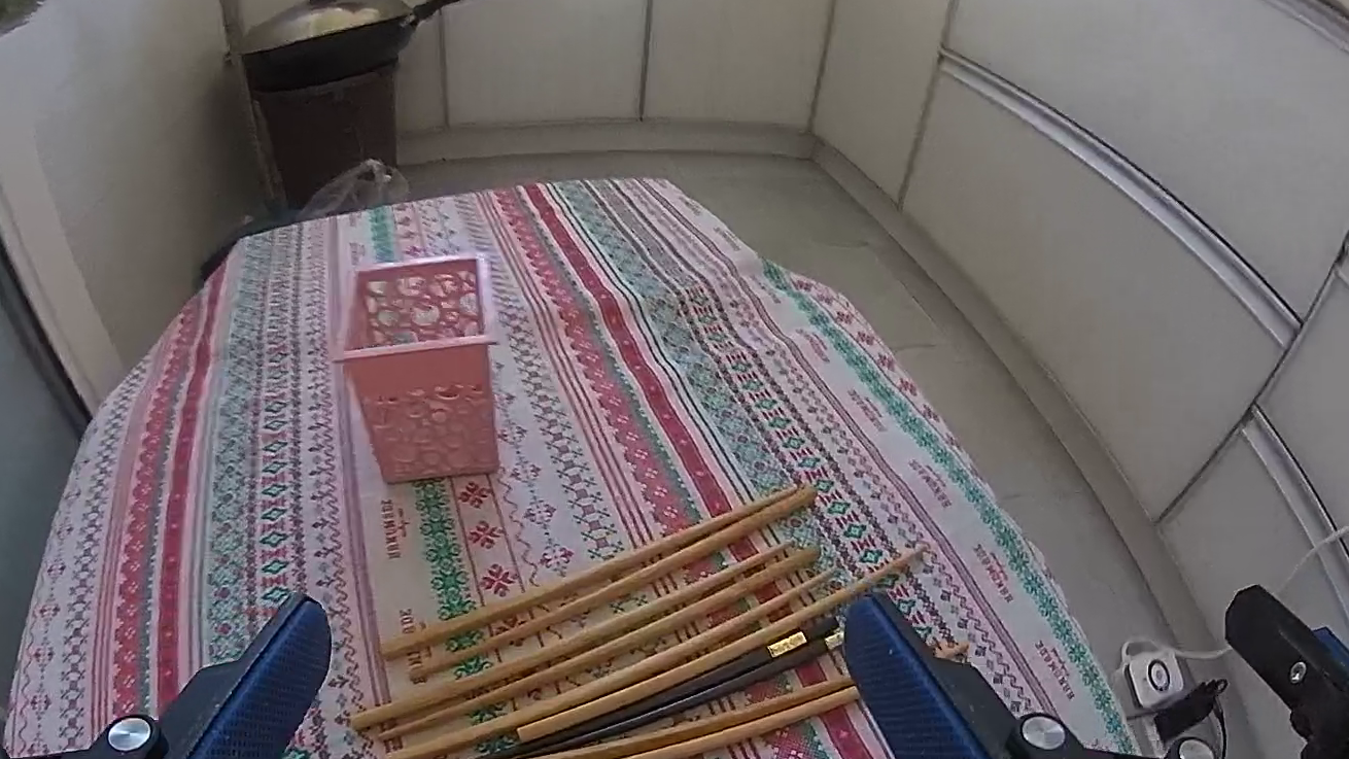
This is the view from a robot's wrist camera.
Input: Quick one: is the pink lattice holder under 8.8 cm wide? Write 1 for yes and 0 for no.
Output: 1
